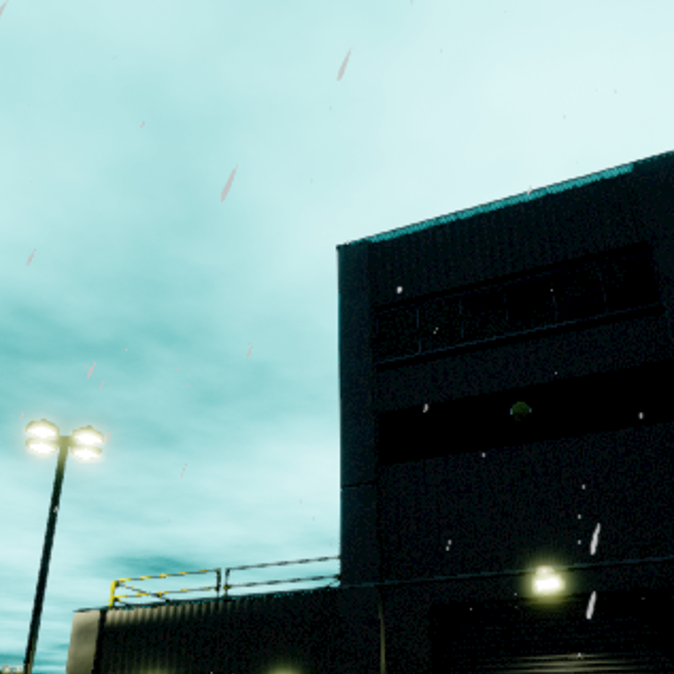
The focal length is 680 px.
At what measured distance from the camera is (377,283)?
64.7ft

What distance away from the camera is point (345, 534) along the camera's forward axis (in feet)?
52.2

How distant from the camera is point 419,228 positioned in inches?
789

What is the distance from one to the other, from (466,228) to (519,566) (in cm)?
945

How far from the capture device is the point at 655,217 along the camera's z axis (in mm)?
17200

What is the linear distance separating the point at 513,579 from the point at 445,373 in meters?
5.49

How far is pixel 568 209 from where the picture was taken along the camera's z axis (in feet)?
60.9

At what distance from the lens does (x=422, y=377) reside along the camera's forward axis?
57.8ft

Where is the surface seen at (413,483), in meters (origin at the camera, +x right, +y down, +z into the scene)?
(1.86, 3.64, 16.16)

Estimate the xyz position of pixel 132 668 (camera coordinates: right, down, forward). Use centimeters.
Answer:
(-531, 864, 1638)

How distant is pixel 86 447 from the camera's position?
20.4m

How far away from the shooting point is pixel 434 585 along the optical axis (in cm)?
1468

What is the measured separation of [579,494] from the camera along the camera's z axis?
14.6m

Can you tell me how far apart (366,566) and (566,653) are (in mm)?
4692

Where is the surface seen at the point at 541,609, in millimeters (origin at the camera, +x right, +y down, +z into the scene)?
(4405, 5904, 13938)
